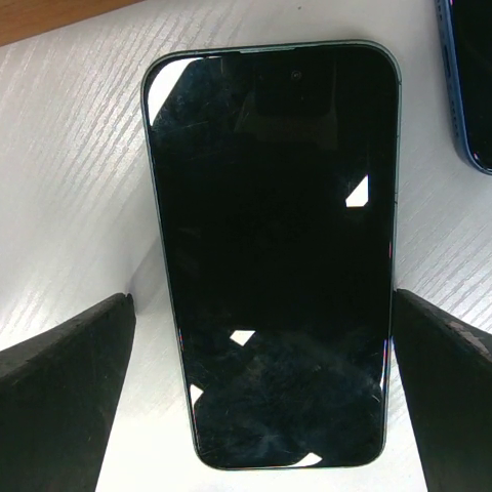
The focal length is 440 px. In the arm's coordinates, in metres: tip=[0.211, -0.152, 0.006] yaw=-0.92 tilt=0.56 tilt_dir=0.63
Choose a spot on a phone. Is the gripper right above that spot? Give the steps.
Phone: pixel (275, 251)
Spot straight below the gripper: (259, 303)
Error right in the picture ≈ 0.005 m
Error up in the picture ≈ 0.020 m
Picture right, in the arm's axes = (cos(yaw), sin(yaw)) = (cos(-0.92), sin(-0.92)) = (0.606, -0.796)
Picture up, in the arm's axes = (-sin(yaw), cos(yaw)) = (0.796, 0.606)
Move = error right × picture right + error up × picture up = 0.005 × (0.606, -0.796) + 0.020 × (0.796, 0.606) = (0.019, 0.008) m
Target = tip + move = (0.211, -0.152) + (0.019, 0.008) = (0.230, -0.144) m
Distance to move = √(0.019² + 0.008²) = 0.021 m
Lined up (within 0.02 m)? 0.021 ≥ 0.02, so no
